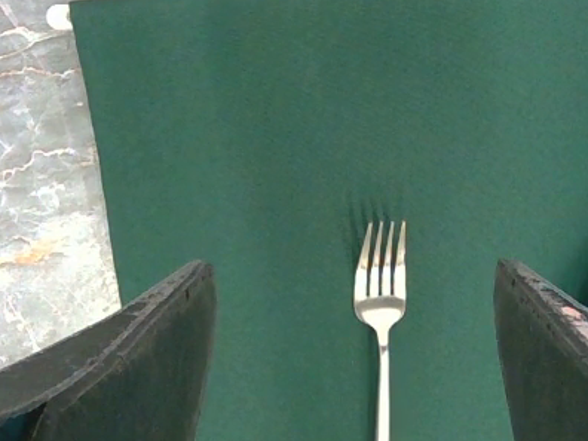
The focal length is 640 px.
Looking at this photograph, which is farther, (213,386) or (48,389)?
(213,386)

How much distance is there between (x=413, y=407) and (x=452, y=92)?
165 millimetres

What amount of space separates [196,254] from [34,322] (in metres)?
0.084

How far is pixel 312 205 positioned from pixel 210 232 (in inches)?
2.03

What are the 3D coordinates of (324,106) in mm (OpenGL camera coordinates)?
(16, 56, -316)

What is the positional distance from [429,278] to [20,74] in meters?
0.223

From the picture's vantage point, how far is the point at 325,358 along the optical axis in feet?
1.081

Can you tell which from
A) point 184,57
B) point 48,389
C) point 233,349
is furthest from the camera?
point 233,349

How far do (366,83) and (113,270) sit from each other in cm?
15.4

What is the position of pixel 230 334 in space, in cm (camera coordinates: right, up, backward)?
(-3.0, -5.6, -32.3)

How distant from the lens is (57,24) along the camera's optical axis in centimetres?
30.8

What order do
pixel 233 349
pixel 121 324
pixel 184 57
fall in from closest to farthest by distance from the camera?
1. pixel 121 324
2. pixel 184 57
3. pixel 233 349

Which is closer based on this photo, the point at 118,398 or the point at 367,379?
the point at 118,398

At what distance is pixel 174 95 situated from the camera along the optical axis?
30.4 centimetres

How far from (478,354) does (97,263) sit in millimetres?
200

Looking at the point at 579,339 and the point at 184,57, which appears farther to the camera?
the point at 184,57

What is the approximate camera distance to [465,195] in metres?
0.328

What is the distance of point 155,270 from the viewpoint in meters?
0.316

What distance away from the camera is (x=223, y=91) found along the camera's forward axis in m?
0.308

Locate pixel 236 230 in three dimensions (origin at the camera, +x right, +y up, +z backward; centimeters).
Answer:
(-2.7, -0.5, -31.9)

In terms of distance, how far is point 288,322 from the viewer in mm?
326

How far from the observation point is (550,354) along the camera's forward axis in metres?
0.101

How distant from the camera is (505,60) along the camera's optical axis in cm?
32.1
